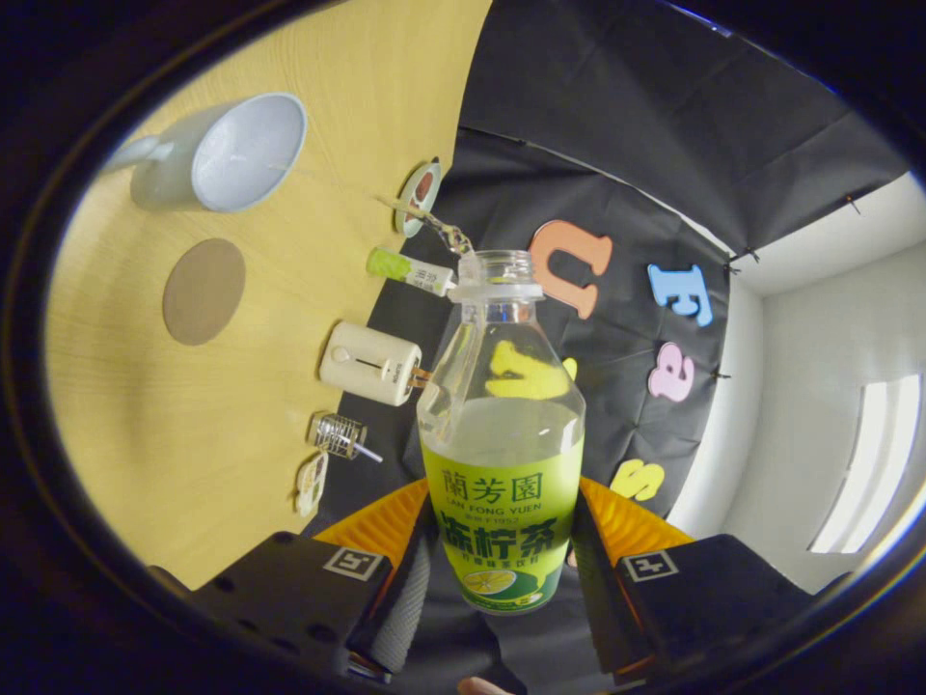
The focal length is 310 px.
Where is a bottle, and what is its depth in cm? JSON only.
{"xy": [503, 406], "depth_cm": 9.6}
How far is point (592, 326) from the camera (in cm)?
97.4
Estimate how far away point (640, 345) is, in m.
1.022
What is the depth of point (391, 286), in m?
0.777
